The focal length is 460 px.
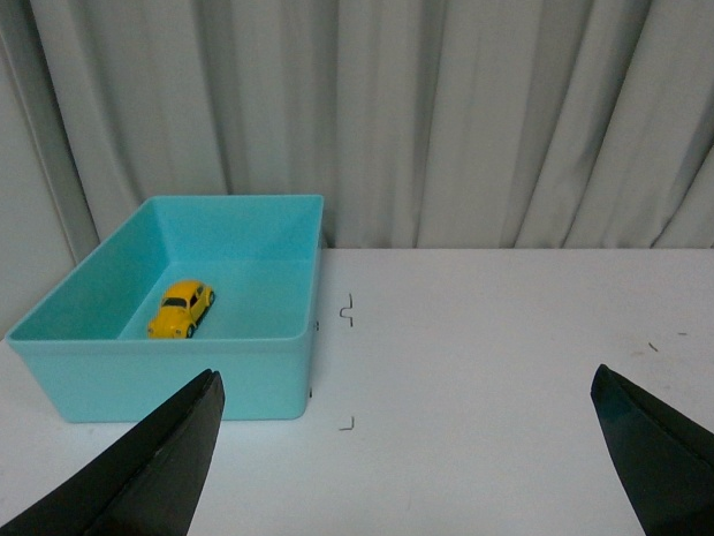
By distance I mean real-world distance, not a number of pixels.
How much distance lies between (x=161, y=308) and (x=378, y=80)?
356mm

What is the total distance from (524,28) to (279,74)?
0.283m

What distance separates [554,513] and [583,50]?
487 millimetres

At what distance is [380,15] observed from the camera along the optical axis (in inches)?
19.79

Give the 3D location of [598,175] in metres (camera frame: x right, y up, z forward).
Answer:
(0.323, 0.123, 0.611)

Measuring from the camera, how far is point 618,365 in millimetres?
482

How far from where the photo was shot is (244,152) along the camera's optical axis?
1.960 ft

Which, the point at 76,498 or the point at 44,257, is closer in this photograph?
the point at 76,498

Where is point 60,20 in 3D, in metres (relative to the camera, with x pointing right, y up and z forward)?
(-0.319, 0.266, 0.496)

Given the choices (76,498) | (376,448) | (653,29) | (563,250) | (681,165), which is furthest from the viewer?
(563,250)

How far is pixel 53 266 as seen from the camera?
0.584 metres

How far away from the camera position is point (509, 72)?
1.766ft

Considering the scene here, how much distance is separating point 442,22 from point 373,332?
1.173ft

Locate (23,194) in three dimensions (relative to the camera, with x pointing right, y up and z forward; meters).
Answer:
(-0.388, 0.086, 0.533)

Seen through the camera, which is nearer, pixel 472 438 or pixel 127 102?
pixel 472 438

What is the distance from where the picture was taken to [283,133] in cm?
58.0

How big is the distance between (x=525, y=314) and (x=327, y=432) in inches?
11.83

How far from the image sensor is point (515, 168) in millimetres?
612

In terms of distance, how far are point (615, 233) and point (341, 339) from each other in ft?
1.448

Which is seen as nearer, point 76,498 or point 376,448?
point 76,498

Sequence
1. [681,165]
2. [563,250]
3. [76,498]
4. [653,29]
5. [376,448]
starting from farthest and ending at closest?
[563,250] > [681,165] > [653,29] > [376,448] > [76,498]

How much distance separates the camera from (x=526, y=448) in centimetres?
39.1

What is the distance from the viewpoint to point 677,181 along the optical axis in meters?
0.619
